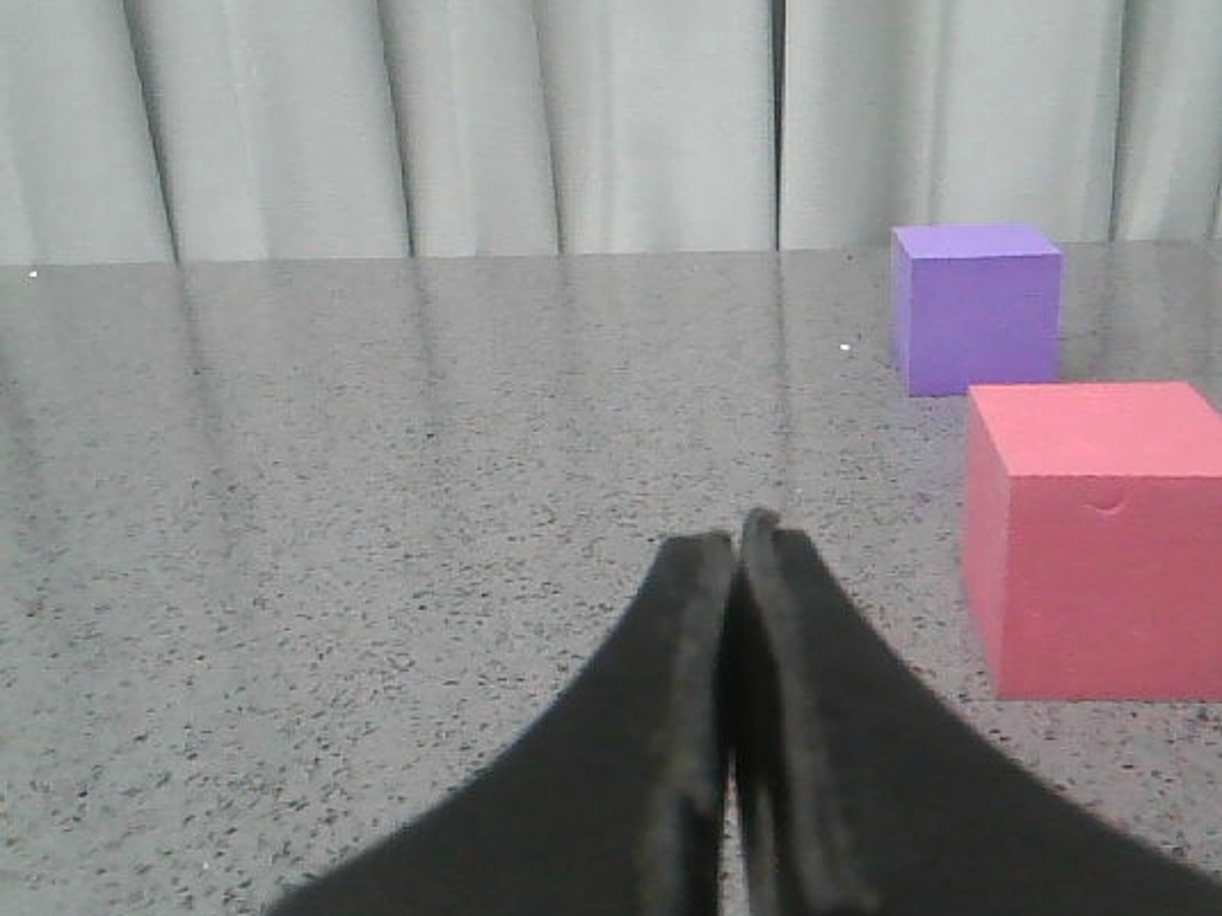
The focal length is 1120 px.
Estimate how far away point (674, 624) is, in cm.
9.4
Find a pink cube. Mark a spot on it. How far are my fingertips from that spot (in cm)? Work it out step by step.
Where the fingertips would meet: at (728, 672), depth ≈ 11.6 cm
Pink cube: at (1120, 501), depth ≈ 25.9 cm
Ahead = object depth - fingertip depth = 25.9 - 11.6 = 14.3 cm
Right of the fingertips ≈ 8.9 cm
Down from the fingertips ≈ 0.1 cm
Distance = √(ahead² + right² + down²) = √(14.3² + 8.9² + 0.1²) = 16.8 cm
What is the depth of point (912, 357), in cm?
46.7
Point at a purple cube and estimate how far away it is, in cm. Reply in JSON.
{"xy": [976, 288], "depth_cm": 45.3}
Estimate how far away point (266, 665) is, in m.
0.303
